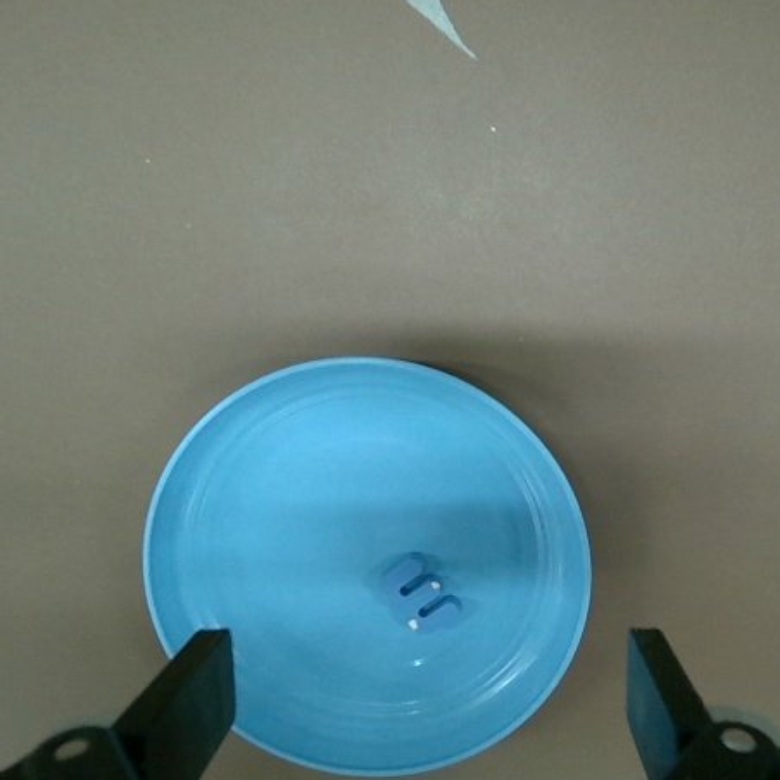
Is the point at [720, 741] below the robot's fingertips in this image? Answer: yes
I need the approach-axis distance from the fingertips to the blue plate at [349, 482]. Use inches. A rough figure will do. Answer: ~6 inches
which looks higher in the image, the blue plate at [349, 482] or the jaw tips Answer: the blue plate at [349, 482]
